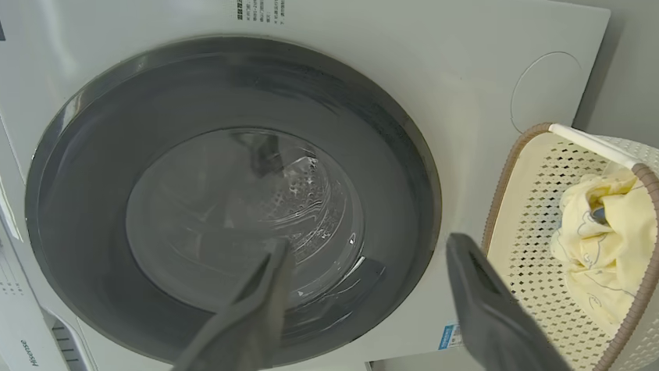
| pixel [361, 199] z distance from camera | 526 mm |
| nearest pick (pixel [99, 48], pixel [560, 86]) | pixel [99, 48] |
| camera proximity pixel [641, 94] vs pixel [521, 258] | pixel [641, 94] |
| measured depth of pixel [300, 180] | 547 mm |
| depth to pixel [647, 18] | 434 mm |
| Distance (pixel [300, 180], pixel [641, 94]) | 452 mm |
